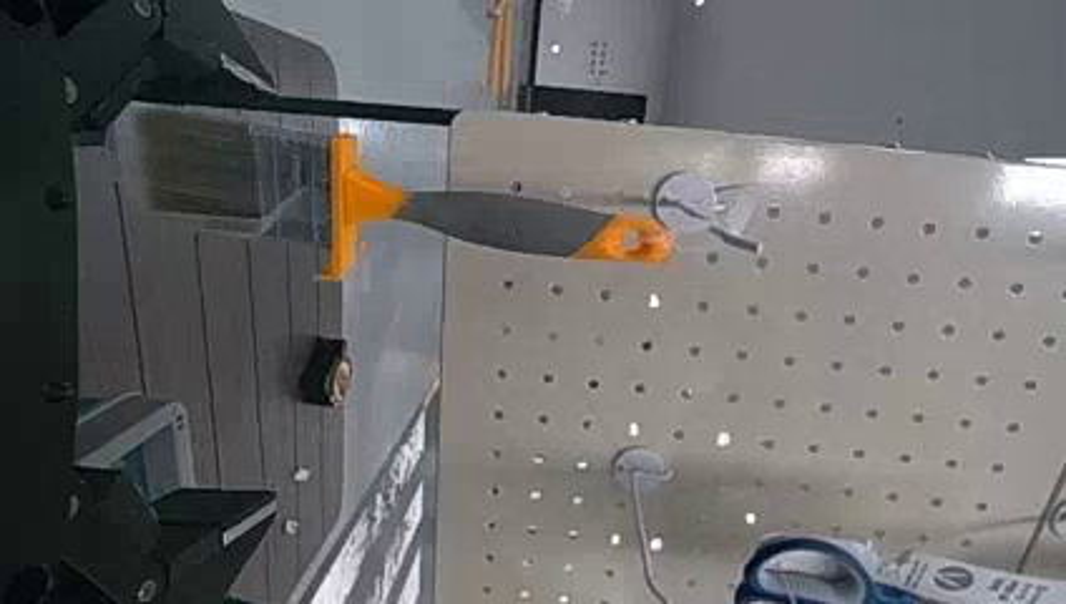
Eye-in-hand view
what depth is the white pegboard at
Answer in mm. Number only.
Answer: 327
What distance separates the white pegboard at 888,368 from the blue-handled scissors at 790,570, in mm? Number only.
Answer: 136
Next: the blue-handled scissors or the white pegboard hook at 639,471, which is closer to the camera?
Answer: blue-handled scissors
